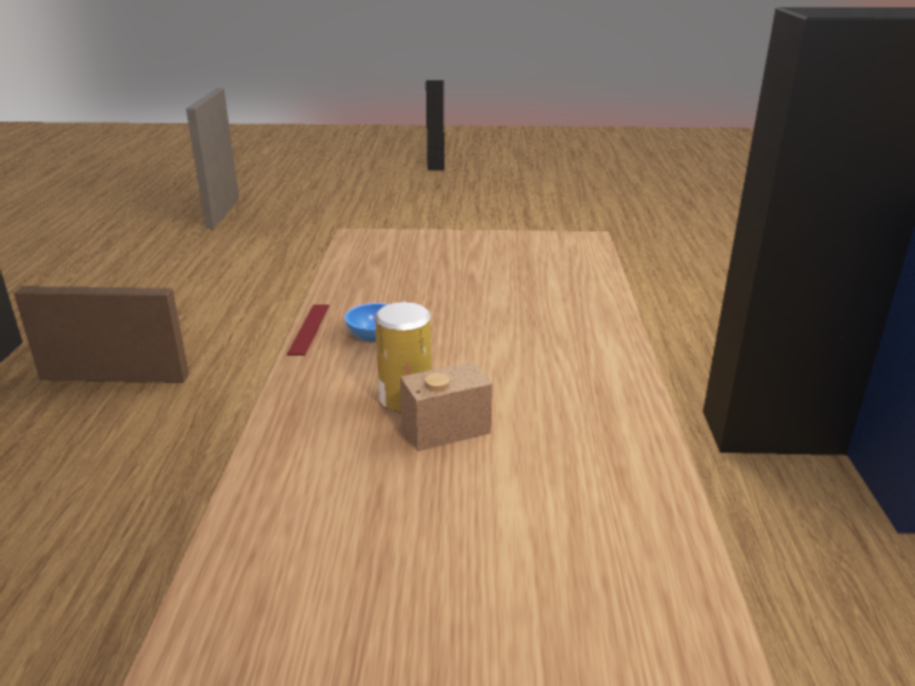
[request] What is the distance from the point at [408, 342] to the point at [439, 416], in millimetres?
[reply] 96
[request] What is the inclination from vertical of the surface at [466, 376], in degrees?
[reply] 90
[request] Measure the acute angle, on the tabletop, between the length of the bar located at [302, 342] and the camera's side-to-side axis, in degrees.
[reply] 86
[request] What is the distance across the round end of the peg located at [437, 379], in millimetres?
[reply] 27
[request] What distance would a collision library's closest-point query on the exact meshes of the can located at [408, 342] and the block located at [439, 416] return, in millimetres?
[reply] 19
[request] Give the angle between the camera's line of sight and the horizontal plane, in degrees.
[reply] 29
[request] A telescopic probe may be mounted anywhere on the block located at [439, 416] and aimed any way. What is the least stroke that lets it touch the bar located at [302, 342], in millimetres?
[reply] 221
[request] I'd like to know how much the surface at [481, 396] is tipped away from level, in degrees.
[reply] 90
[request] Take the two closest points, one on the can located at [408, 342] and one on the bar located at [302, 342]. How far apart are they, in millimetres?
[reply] 149
